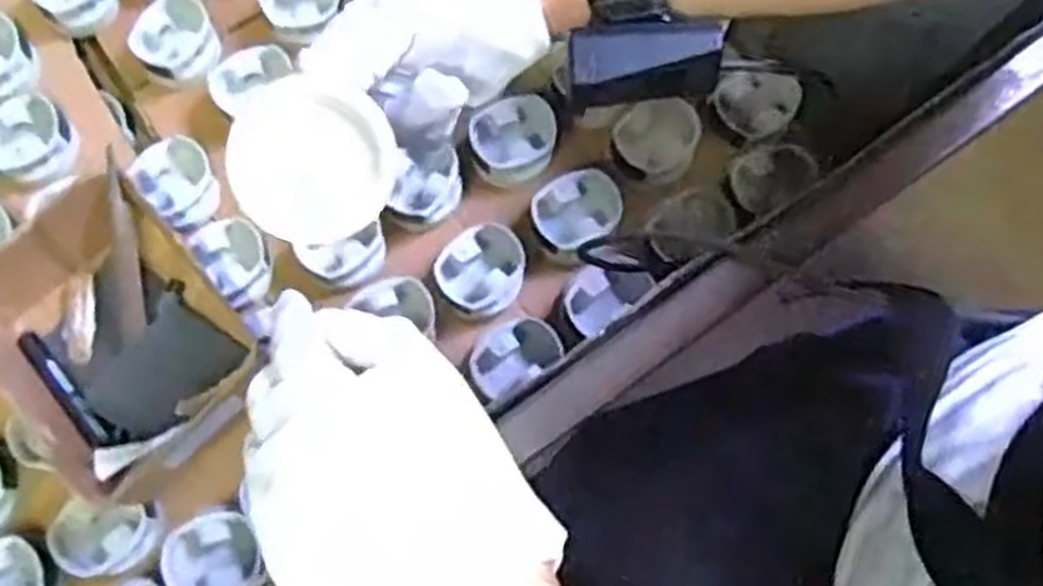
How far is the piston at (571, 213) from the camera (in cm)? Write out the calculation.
Edges: (536, 235), (619, 186)
True size ~ 8.5 cm
Size in pixels = sqrt((619 - 536)**2 + (235 - 186)**2) = 96 px
Focal length ~ 900 px
Distance = focal length * true size / size in pixels = 900 * 8.5 / 96 = 79.7 cm
